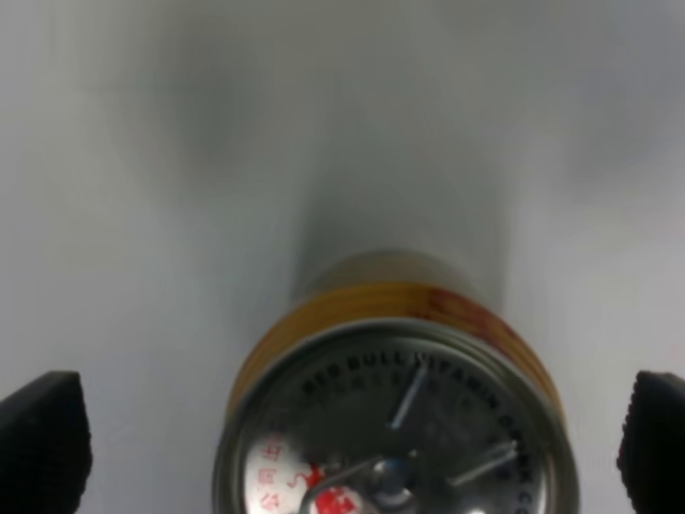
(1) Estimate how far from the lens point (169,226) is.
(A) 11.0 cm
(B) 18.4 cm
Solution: (B)
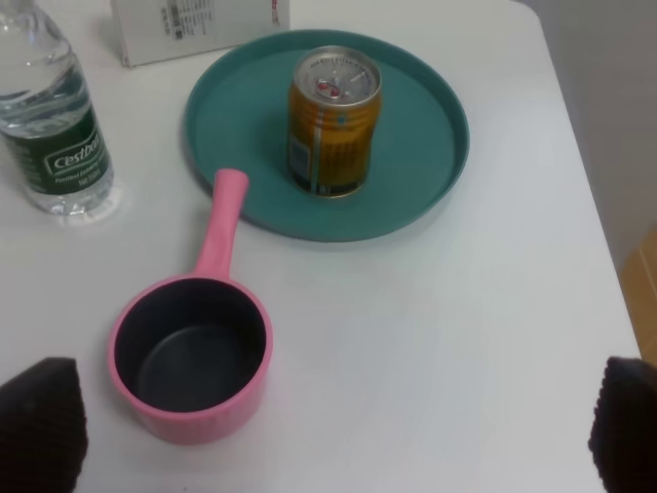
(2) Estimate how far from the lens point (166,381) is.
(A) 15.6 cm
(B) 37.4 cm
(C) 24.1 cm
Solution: (B)
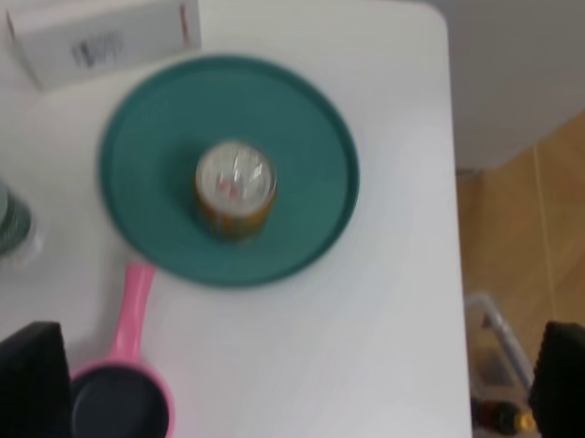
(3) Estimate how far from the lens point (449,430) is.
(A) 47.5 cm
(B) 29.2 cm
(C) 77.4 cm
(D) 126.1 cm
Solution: (A)
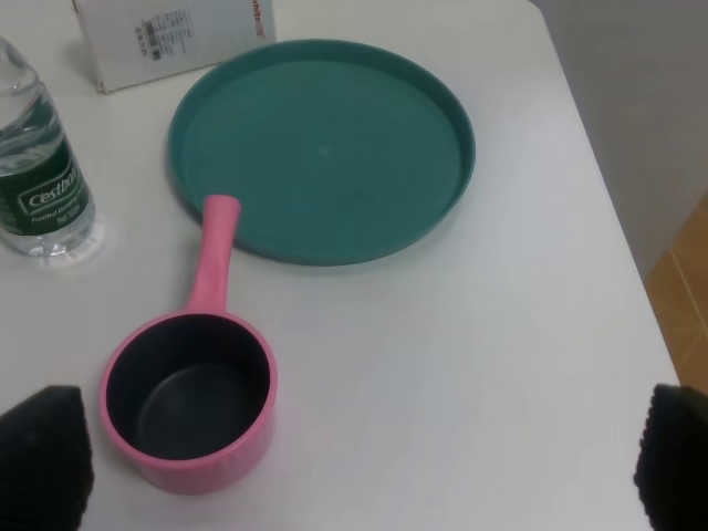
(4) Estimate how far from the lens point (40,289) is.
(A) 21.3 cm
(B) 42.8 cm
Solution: (B)
